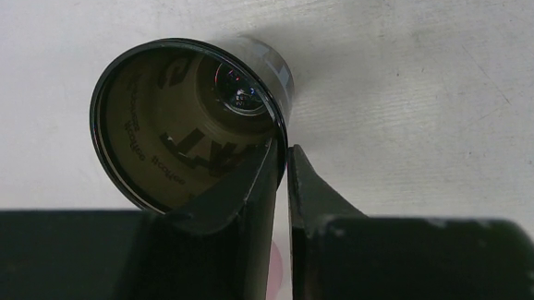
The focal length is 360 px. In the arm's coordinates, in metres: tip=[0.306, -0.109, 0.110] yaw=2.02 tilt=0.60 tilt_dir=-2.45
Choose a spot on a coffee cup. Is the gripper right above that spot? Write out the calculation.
Coffee cup: pixel (166, 114)
Where the gripper would land: (286, 141)
Offset right in the image ≈ -0.075 m
Offset up in the image ≈ -0.004 m
Image right, in the arm's axes = (cos(yaw), sin(yaw)) = (cos(2.02), sin(2.02)) = (-0.434, 0.901)
Image up, in the arm's axes = (-sin(yaw), cos(yaw)) = (-0.901, -0.434)
Move = offset right * image right + offset up * image up = -0.075 * (-0.434, 0.901) + (-0.004) * (-0.901, -0.434) = (0.036, -0.066) m
Goal = tip + move = (0.306, -0.109) + (0.036, -0.066) = (0.342, -0.175) m
Length of the move = sqrt(0.036^2 + (-0.066)^2) = 0.075 m
Lined up (within 0.02 m)? 0.075 >= 0.02, so no
